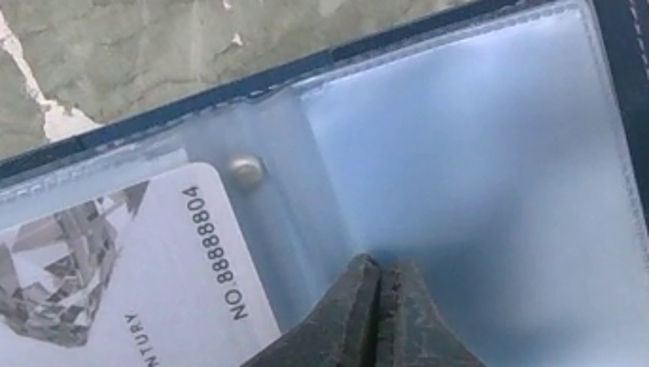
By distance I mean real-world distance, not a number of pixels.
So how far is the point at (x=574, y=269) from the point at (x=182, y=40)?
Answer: 8.0 centimeters
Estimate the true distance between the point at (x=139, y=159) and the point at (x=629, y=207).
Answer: 8.6 centimeters
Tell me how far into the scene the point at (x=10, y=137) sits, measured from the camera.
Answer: 14.2 centimeters
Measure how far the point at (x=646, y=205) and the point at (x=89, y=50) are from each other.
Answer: 10.1 centimeters
